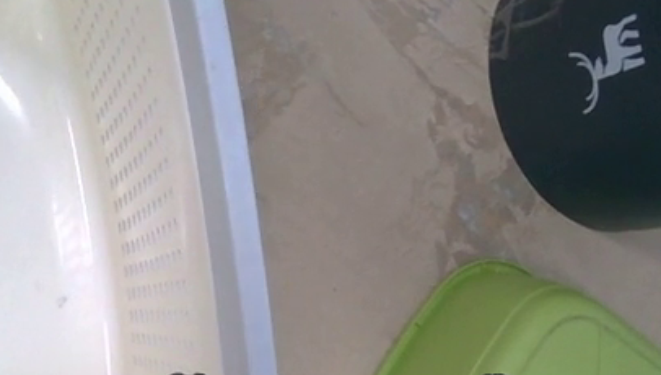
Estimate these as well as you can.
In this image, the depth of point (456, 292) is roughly 0.43 metres.
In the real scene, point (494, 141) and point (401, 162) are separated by 0.08 metres, point to point.
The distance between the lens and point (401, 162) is 0.45 metres.
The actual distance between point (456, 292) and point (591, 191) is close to 0.11 metres.
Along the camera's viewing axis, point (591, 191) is 0.45 metres out.
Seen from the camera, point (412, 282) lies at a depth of 0.44 metres.
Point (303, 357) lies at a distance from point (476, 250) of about 0.14 metres.
